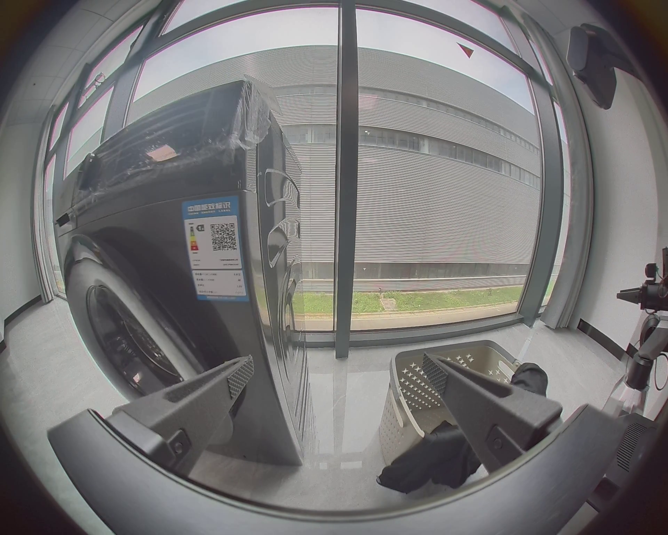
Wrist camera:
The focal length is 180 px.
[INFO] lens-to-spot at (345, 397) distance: 64 centimetres
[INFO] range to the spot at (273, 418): 26 centimetres
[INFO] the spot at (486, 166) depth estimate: 73 centimetres
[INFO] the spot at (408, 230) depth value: 83 centimetres
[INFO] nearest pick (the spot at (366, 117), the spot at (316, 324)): the spot at (366, 117)
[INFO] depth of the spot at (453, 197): 78 centimetres
